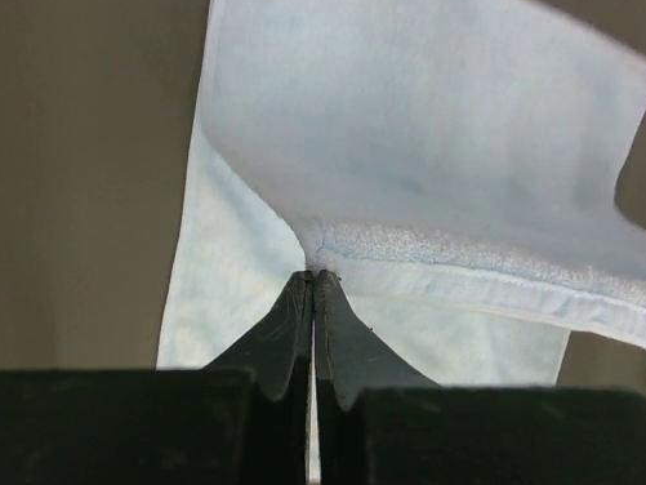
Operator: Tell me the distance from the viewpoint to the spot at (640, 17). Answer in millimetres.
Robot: Somewhere near 390 millimetres.
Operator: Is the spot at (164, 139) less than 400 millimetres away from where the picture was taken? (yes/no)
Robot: yes
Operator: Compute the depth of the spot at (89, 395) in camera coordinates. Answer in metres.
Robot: 0.033 metres.
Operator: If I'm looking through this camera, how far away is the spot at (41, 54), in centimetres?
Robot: Roughly 26.2 centimetres from the viewpoint.
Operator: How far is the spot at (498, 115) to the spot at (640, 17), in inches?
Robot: roughly 6.1 inches
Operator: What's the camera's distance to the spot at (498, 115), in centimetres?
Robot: It's 35.8 centimetres away.
